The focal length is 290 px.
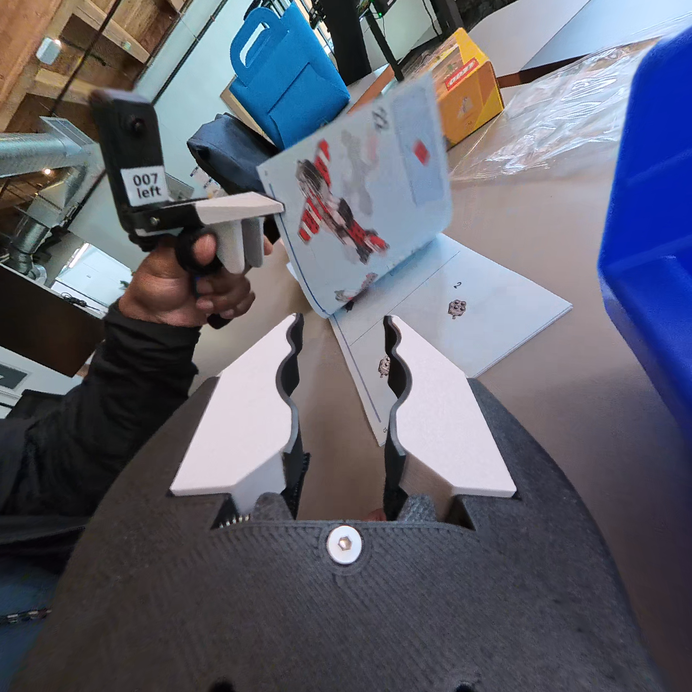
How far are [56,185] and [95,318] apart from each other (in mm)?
5157

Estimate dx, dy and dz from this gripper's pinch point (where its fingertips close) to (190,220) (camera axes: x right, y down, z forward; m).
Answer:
(-0.118, -0.081, 0.069)

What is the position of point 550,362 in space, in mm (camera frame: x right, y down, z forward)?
(98, 8, 139)

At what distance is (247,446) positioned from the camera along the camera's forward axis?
0.072 meters

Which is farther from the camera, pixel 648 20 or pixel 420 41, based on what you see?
pixel 420 41

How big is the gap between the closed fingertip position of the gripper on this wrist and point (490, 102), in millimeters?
293

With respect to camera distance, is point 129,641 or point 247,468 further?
point 247,468

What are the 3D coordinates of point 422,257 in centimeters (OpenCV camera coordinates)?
(6.5, -7.5, 24.6)

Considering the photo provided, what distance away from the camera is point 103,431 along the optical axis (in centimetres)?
31.7

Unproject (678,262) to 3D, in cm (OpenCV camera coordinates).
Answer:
(9.8, -2.5, 8.6)

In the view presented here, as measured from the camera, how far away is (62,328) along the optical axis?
1909 mm

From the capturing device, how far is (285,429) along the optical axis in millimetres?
76

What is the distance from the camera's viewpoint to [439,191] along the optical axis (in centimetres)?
20.6

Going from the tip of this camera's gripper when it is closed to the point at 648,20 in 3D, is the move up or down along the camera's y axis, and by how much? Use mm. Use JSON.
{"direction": "up", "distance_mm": 231}

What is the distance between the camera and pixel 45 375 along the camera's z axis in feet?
14.191

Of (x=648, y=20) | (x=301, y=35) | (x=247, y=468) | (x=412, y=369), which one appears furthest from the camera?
(x=301, y=35)

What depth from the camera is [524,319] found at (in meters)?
0.158

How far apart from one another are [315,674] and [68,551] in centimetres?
38.2

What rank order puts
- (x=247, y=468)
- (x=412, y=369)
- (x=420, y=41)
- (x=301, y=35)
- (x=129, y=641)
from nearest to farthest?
(x=129, y=641) → (x=247, y=468) → (x=412, y=369) → (x=301, y=35) → (x=420, y=41)

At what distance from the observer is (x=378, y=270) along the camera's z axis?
0.787 feet

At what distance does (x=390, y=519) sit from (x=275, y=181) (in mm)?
229

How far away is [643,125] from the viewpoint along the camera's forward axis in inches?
2.65

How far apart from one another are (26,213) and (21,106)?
1.689 metres

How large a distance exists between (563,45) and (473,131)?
0.336 ft

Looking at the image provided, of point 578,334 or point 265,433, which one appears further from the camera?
point 578,334

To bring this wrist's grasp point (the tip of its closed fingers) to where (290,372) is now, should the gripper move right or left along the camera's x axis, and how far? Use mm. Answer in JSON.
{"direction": "left", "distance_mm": 18}

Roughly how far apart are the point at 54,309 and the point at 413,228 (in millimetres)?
2554
